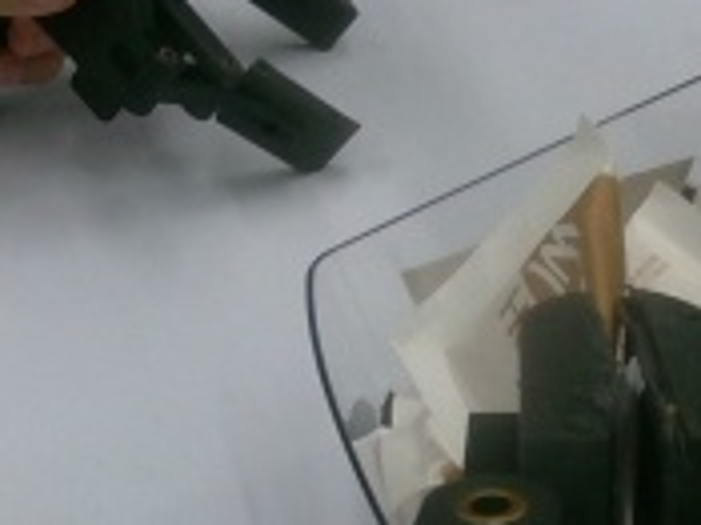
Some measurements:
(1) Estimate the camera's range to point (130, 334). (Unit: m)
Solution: Approximately 0.252 metres.
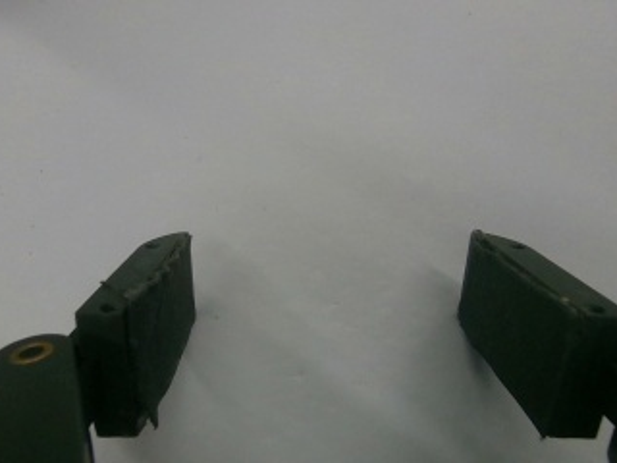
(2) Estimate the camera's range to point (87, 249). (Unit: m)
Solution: Approximately 0.113 metres.
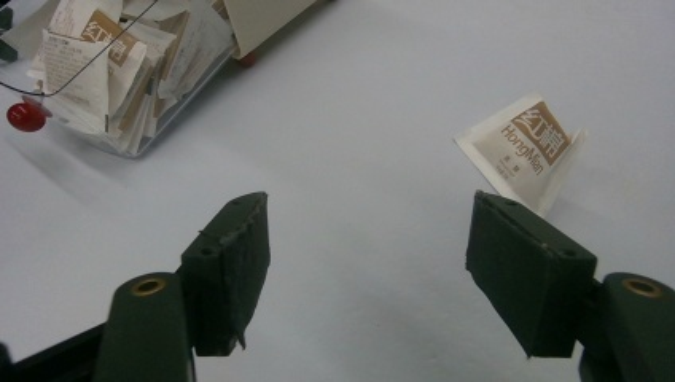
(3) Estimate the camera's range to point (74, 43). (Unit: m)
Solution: Approximately 0.193 metres.
